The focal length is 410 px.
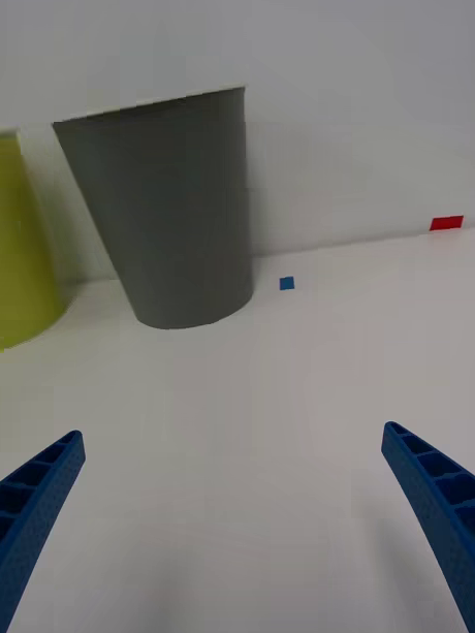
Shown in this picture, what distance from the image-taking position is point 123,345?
454 mm

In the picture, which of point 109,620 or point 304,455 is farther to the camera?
point 304,455

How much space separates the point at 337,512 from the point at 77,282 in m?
0.545

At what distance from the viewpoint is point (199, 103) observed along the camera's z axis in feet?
1.151

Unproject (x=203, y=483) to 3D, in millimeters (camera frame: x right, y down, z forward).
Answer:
(-23, 115, 275)

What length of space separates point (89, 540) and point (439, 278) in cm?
44.2

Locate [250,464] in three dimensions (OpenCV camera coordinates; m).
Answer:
(0.009, 0.104, 0.283)

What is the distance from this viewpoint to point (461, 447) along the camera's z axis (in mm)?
268

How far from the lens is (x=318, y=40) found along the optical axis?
0.478 m

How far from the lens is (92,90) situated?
50.1cm

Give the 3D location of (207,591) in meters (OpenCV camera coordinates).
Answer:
(-0.016, 0.148, 0.214)

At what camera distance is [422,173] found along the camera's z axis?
0.560 meters

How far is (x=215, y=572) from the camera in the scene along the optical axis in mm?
222

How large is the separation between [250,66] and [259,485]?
0.472m

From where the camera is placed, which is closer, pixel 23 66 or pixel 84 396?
pixel 84 396

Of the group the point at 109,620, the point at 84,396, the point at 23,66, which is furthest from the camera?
the point at 23,66

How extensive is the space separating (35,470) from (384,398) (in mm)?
262

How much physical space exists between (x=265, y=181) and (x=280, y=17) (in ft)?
0.609

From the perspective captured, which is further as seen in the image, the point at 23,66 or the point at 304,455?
the point at 23,66

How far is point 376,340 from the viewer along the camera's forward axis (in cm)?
38.7

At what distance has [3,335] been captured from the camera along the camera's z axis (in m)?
0.481

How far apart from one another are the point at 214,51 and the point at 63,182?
0.871 feet

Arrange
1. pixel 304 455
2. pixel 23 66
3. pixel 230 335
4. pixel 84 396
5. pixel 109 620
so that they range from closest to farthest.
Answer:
pixel 109 620 → pixel 304 455 → pixel 84 396 → pixel 230 335 → pixel 23 66
